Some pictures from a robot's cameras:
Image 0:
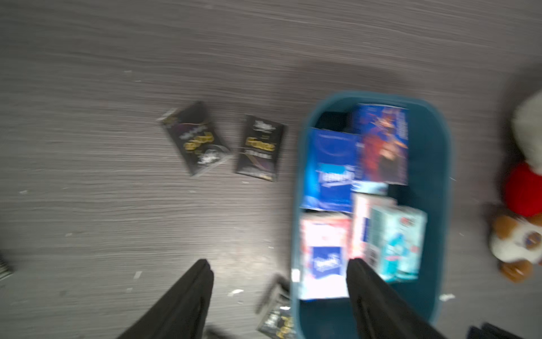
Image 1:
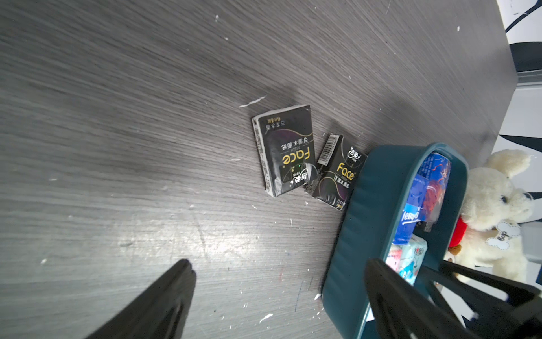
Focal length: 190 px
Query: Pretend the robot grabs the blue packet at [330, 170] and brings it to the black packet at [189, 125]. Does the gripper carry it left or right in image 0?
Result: left
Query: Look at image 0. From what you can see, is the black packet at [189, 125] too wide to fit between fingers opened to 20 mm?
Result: yes
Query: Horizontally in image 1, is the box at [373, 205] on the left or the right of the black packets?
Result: right
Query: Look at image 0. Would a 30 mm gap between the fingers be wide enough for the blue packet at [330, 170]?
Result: no
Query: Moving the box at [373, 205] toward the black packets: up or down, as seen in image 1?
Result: up
